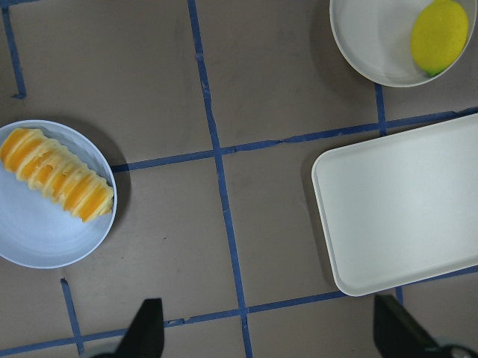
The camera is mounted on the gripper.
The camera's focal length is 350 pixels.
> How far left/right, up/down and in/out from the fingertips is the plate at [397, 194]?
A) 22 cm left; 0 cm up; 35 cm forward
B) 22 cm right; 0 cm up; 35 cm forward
B)
